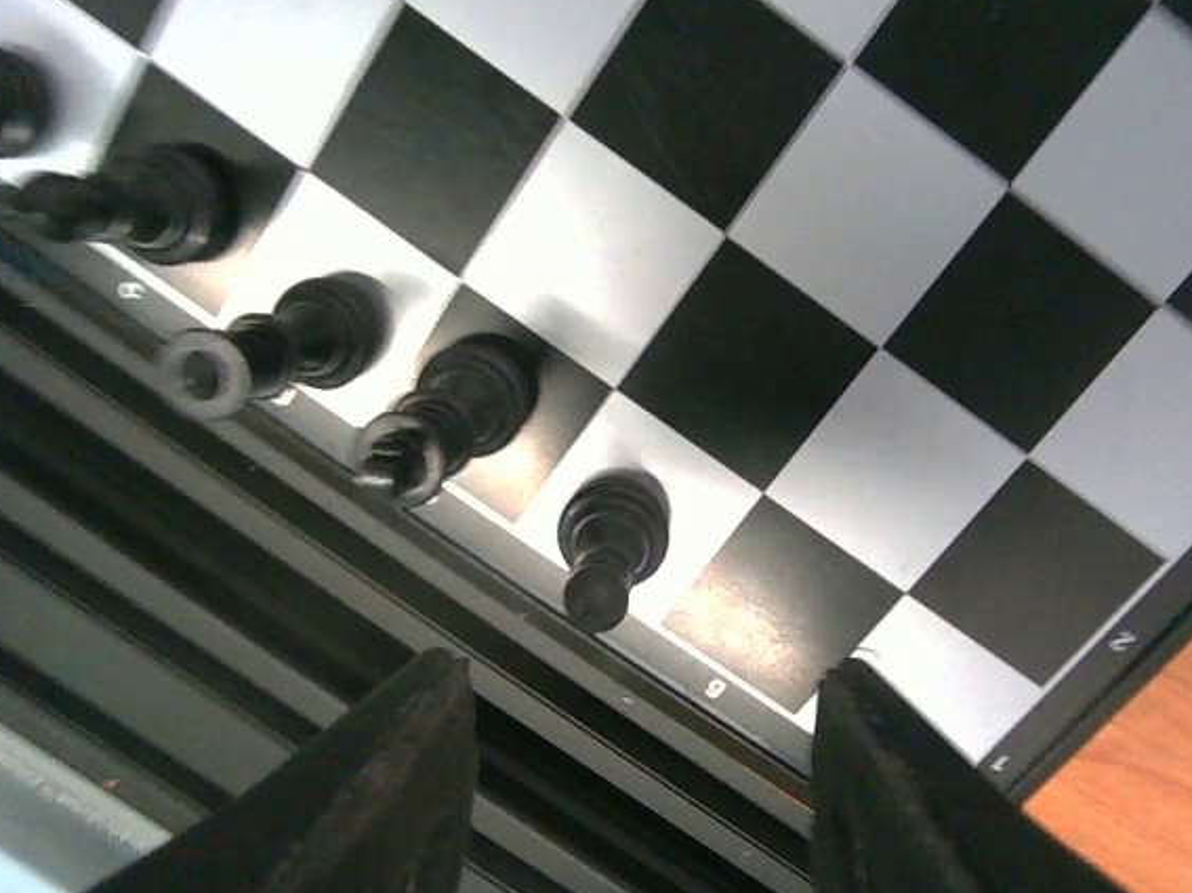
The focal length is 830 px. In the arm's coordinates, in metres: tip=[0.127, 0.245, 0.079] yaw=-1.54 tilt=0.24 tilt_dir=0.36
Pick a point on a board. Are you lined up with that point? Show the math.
Board: pixel (896, 223)
Going straight down, the gripper lands at: (676, 540)
Error right in the image ≈ 0.035 m
Error up in the image ≈ 0.054 m
Image right, in the arm's axes = (cos(yaw), sin(yaw)) = (cos(-1.54), sin(-1.54)) = (0.031, -1.000)
Image up, in the arm's axes = (-sin(yaw), cos(yaw)) = (1.000, 0.031)
Move = error right × image right + error up × image up = 0.035 × (0.031, -1.000) + 0.054 × (1.000, 0.031) = (0.055, -0.033) m
New position = tip + move = (0.127, 0.245) + (0.055, -0.033) = (0.182, 0.212) m
Distance to move = √(0.055² + (-0.033)²) = 0.064 m
Lined up (within 0.02 m)? 0.064 ≥ 0.02, so no
